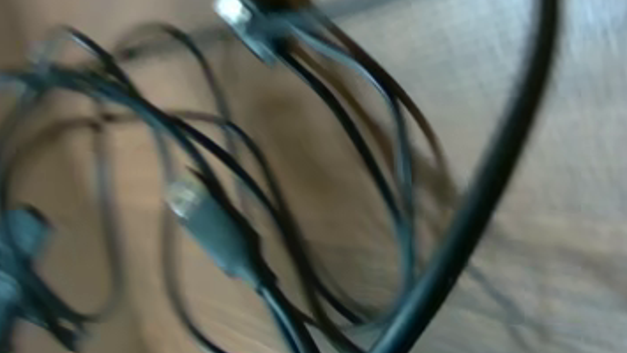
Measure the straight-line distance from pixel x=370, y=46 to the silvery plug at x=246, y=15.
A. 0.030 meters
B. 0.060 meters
B
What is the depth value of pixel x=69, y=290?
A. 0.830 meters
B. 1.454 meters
A
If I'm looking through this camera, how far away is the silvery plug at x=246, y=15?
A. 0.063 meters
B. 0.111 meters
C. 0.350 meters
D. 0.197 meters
D
